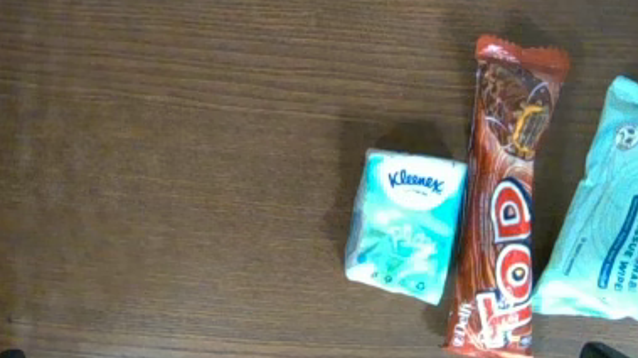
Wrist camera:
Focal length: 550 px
1. Once the picture is given a quarter turn to the left, is the small light-blue tissue packet at [404, 222] positioned higher or lower than the long red-brown chocolate bar wrapper at [521, 73]?
Lower.
2. To push the long red-brown chocolate bar wrapper at [521, 73] toward the small light-blue tissue packet at [404, 222], which side of the long red-brown chocolate bar wrapper at [521, 73] does my hand go on, left or right, from the camera's view?
Right.
